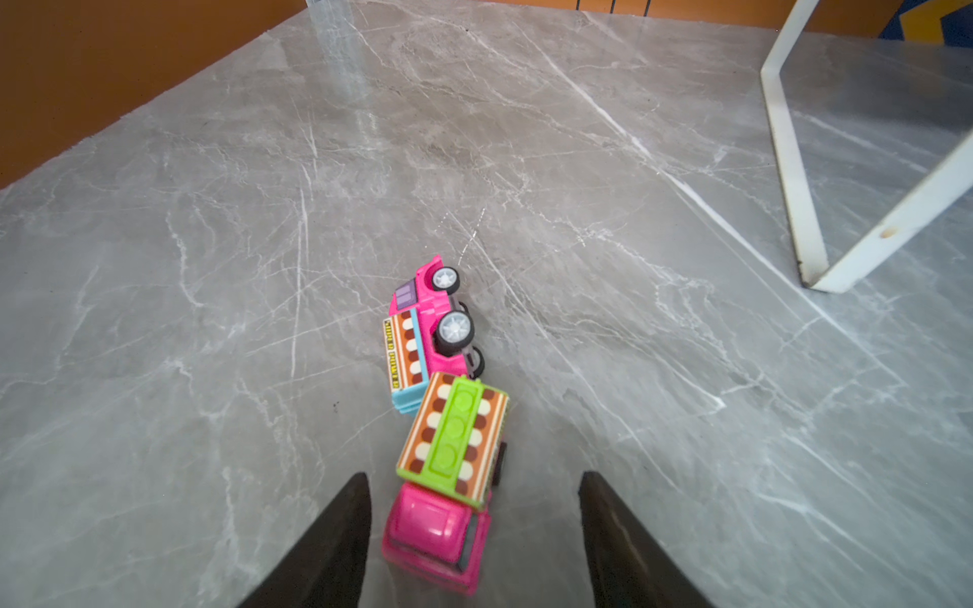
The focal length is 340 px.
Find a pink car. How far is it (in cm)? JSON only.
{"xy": [434, 539], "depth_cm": 8.7}
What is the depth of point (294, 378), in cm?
14.3
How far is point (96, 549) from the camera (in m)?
0.113
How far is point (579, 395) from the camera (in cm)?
13.2
